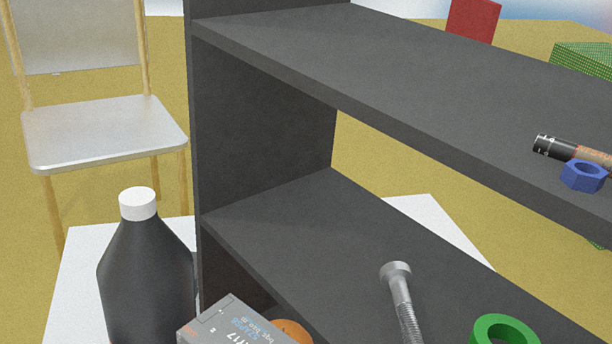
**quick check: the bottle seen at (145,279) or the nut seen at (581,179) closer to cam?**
The nut.

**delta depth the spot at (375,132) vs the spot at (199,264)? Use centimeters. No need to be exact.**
~210 centimeters.

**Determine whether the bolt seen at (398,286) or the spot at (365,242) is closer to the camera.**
The bolt seen at (398,286).

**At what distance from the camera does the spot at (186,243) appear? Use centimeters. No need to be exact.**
~84 centimeters.

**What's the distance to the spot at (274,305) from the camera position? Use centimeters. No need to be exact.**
~71 centimeters.

